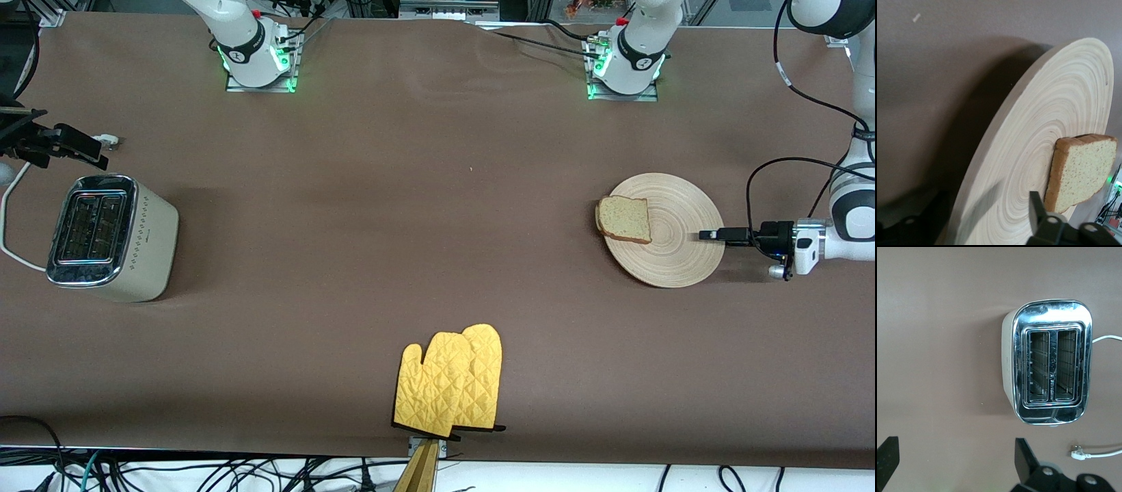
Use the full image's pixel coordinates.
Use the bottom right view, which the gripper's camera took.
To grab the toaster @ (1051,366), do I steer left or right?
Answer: Right, I think.
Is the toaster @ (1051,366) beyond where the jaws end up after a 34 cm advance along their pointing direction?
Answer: Nope.
